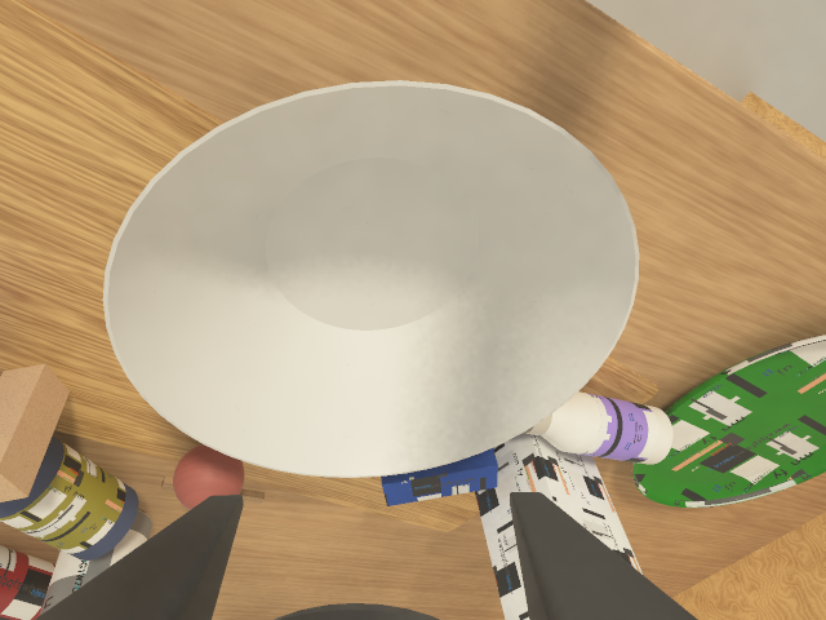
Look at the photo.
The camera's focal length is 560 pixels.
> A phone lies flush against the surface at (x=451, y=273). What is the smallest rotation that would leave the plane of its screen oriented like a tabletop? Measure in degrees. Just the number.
0
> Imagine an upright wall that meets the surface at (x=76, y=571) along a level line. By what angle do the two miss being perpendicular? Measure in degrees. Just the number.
90
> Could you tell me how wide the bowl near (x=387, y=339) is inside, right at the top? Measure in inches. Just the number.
10.0
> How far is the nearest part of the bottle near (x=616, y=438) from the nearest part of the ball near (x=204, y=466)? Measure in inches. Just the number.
8.4
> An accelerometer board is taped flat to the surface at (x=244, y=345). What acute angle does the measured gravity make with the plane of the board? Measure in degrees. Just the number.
44
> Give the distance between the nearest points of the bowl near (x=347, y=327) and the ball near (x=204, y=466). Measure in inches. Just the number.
3.2
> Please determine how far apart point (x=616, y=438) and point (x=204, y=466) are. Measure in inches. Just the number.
12.2
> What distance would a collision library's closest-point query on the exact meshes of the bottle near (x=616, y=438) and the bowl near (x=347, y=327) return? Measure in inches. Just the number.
2.4
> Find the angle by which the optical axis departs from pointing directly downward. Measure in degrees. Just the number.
44
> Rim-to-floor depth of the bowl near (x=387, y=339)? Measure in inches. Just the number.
2.8
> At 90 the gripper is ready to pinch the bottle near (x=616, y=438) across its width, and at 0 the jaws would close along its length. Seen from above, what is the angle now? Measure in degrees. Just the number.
25
